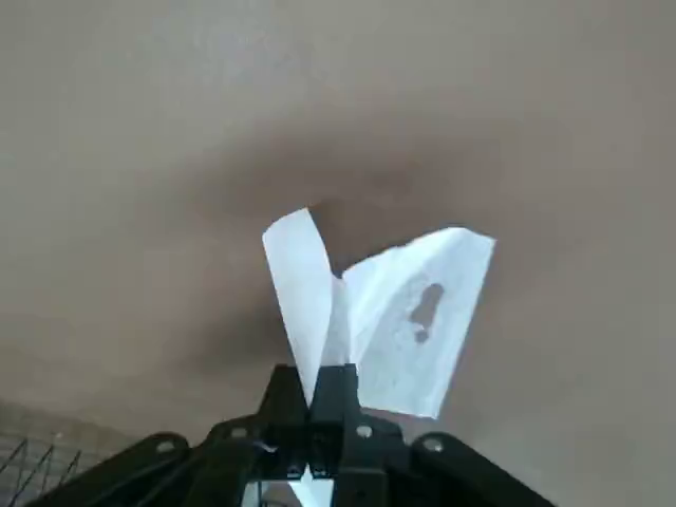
Between the point at (162, 381) and the point at (161, 77), which is nearer the lens?
A) the point at (161, 77)
B) the point at (162, 381)
-> A)
How far away does the tissue near (390, 318) sit from the point where this was shot?
A) 0.214 m
B) 0.368 m
-> A)
What's the camera depth reading for the point at (637, 480)?
A) 0.272 m
B) 0.150 m
-> A)
For this image, determine the depth of the point at (59, 62).
A) 0.321 m
B) 1.289 m
C) 0.160 m
D) 0.643 m
-> C)
How far is it from the tissue near (390, 318) over to the point at (161, 77)?
A) 0.152 m
B) 0.308 m
C) 1.260 m
D) 0.623 m
-> A)
What's the depth of the point at (318, 371) in this frame?
A) 0.034 m
B) 0.068 m
C) 0.138 m
-> C)
From where this photo was taken, how far away is the point at (16, 330)?
A) 0.199 m
B) 0.095 m
C) 0.415 m
D) 0.866 m
-> A)
The point at (564, 329) — depth?
A) 0.224 m
B) 0.474 m
C) 1.005 m
-> A)
